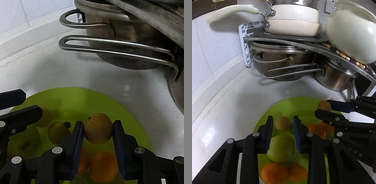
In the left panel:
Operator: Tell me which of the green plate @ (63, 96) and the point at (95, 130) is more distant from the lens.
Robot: That would be the green plate @ (63, 96).
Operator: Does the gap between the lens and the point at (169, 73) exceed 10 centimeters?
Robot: Yes
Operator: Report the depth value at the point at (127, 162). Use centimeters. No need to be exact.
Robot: I'd estimate 7 centimeters.
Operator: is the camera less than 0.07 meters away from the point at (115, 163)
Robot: No
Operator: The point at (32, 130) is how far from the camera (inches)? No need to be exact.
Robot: Roughly 6 inches from the viewpoint.
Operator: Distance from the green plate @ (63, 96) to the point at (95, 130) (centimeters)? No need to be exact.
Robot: roughly 10 centimeters
